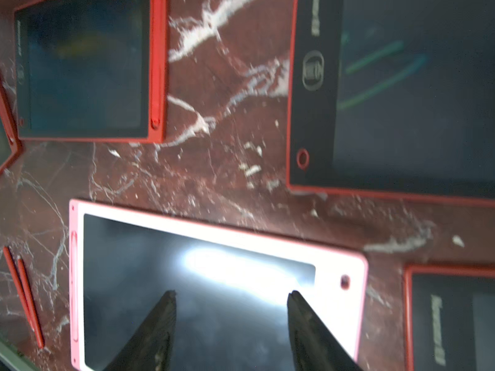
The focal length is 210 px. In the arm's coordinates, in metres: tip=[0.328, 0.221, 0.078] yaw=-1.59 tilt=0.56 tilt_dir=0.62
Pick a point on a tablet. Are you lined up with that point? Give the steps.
Tablet: pixel (232, 272)
Spot straight below the gripper: (261, 254)
Gap right in the picture ≈ -0.024 m
Gap up in the picture ≈ -0.016 m
Picture right, in the arm's axes = (cos(yaw), sin(yaw)) = (cos(-1.59), sin(-1.59)) = (-0.019, -1.000)
Picture up, in the arm's axes = (-sin(yaw), cos(yaw)) = (1.000, -0.019)
Move = gap right × picture right + gap up × picture up = -0.024 × (-0.019, -1.000) + (-0.016) × (1.000, -0.019) = (-0.016, 0.024) m
Goal = tip + move = (0.328, 0.221) + (-0.016, 0.024) = (0.312, 0.245) m
Length of the move = √((-0.016)² + 0.024²) = 0.029 m
Lined up (within 0.02 m)? 0.029 ≥ 0.02, so no
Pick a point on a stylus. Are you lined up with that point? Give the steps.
Stylus: pixel (19, 260)
Spot straight below the gripper: (261, 254)
Gap right in the picture ≈ -0.329 m
Gap up in the picture ≈ -0.053 m
Picture right, in the arm's axes = (cos(yaw), sin(yaw)) = (cos(-1.59), sin(-1.59)) = (-0.019, -1.000)
Picture up, in the arm's axes = (-sin(yaw), cos(yaw)) = (1.000, -0.019)
Move = gap right × picture right + gap up × picture up = -0.329 × (-0.019, -1.000) + (-0.053) × (1.000, -0.019) = (-0.047, 0.330) m
Goal = tip + move = (0.328, 0.221) + (-0.047, 0.330) = (0.281, 0.551) m
Length of the move = √((-0.047)² + 0.330²) = 0.333 m
Lined up (within 0.02 m)? 0.333 ≥ 0.02, so no
